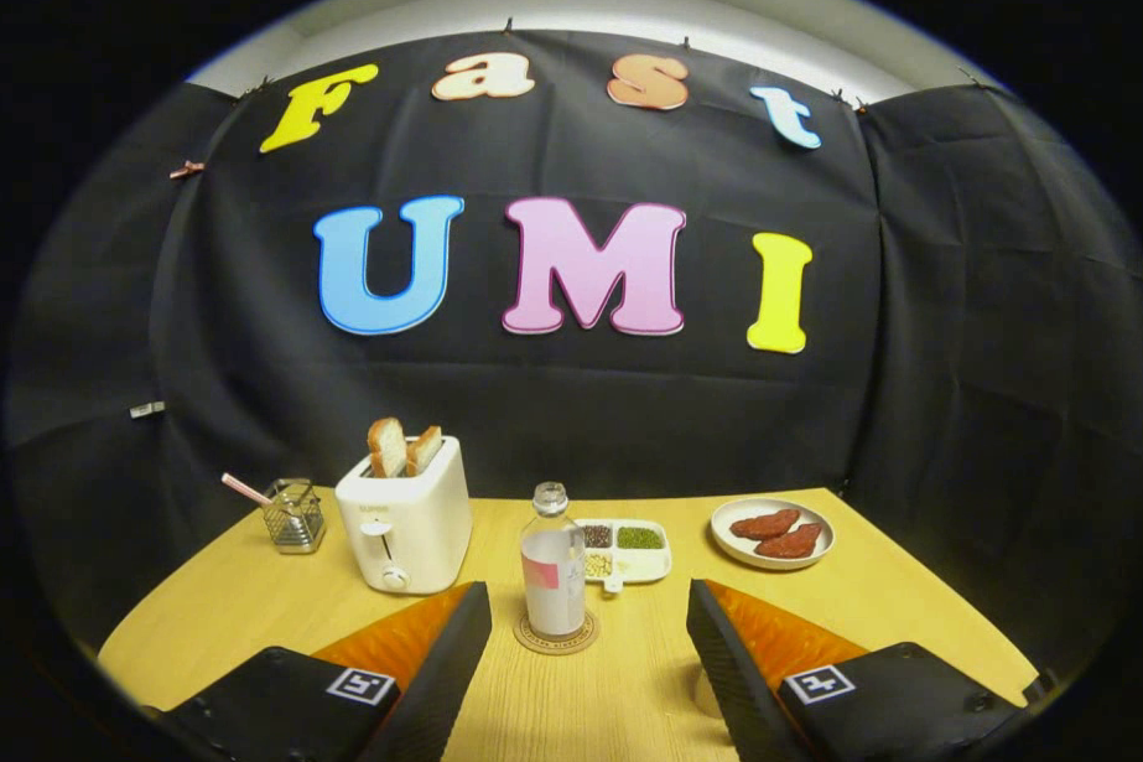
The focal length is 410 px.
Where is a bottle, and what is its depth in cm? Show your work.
Pixel: (551, 535)
Edges: (521, 560), (583, 560)
Span in pixels = 583 − 521 = 62 px
True span ≈ 5.4 cm
Depth = focal length × true span ÷ span in pixels = 410 × 5.4 ÷ 62 = 35.7 cm
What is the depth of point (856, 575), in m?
0.454
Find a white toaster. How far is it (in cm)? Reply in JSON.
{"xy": [403, 513], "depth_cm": 37.4}
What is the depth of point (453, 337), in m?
0.685
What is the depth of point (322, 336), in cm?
63.1
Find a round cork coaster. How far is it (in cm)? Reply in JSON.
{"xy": [551, 647], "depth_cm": 34.9}
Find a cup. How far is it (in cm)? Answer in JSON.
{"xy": [292, 517], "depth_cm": 44.4}
